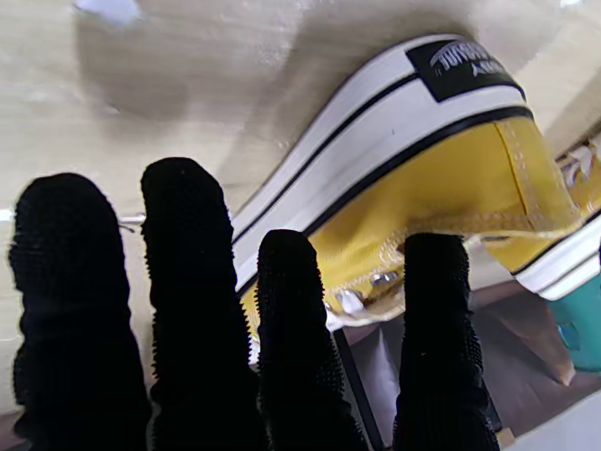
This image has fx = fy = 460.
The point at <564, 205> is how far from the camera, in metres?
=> Around 0.129 m
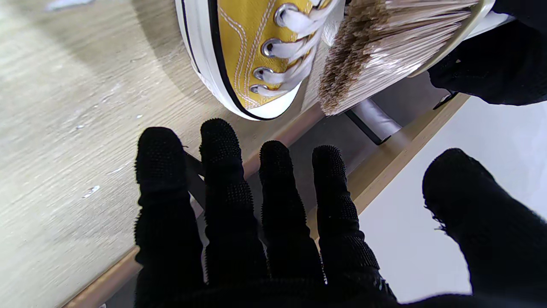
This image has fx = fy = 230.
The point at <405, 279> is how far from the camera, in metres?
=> Around 0.389 m
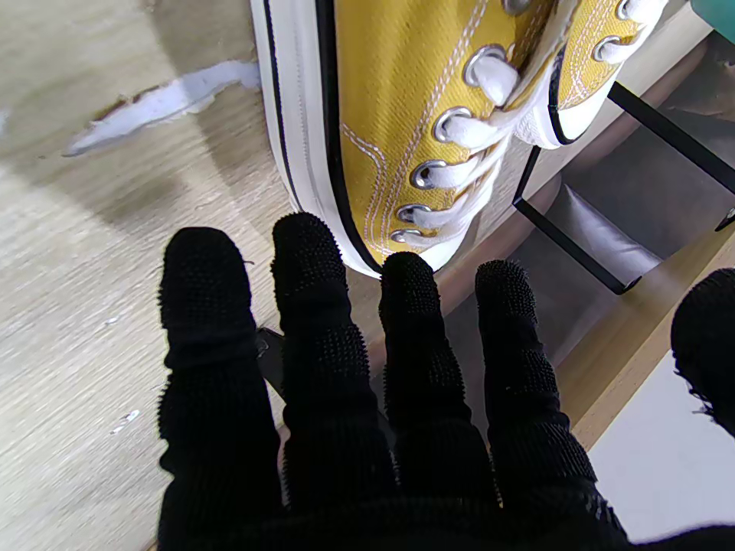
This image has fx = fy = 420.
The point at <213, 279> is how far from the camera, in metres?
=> Around 0.084 m
